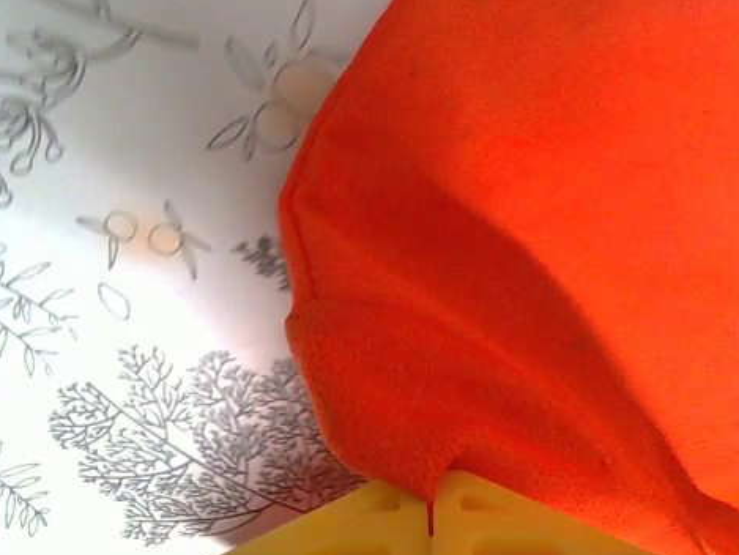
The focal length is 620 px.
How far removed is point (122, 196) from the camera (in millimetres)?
131

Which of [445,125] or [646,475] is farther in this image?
[646,475]

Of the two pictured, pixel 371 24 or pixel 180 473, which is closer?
pixel 371 24

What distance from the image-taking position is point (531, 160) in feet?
0.46

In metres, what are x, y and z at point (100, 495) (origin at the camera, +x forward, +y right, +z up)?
(0.148, -0.063, -0.051)

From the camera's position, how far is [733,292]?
159 millimetres

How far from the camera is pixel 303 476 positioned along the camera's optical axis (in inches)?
6.13

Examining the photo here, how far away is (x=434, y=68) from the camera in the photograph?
0.13 meters

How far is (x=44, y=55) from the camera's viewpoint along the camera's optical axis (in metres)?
0.12

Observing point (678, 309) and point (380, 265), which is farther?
point (678, 309)

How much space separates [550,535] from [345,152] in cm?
8.9

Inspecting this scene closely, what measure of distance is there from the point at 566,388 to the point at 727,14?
0.318 ft

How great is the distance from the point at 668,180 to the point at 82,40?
134mm

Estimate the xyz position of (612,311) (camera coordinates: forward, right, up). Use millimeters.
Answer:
(154, 63, -9)

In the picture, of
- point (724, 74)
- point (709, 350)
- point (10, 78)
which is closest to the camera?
point (10, 78)

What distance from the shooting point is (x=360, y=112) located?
0.433ft

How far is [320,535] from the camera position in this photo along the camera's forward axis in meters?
0.07

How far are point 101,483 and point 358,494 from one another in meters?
0.09

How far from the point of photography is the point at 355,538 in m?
0.07

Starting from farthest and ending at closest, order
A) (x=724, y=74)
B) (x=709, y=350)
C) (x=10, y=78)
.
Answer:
1. (x=709, y=350)
2. (x=724, y=74)
3. (x=10, y=78)

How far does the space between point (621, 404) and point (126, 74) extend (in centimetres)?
14.0

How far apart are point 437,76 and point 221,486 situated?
0.11 m

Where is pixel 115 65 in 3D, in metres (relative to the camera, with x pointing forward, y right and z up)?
(0.124, -0.050, 0.042)
